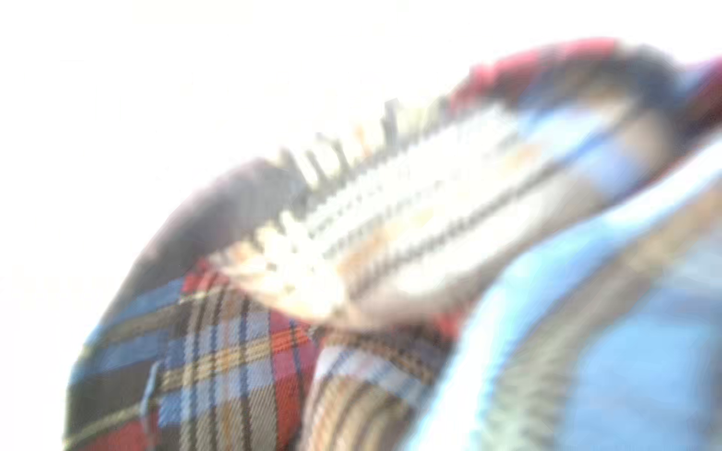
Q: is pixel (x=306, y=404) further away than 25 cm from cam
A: No.
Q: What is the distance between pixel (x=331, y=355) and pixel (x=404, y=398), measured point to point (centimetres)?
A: 4.3
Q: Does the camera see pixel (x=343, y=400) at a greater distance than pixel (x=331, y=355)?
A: No.
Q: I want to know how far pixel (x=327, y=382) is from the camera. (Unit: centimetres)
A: 12.5
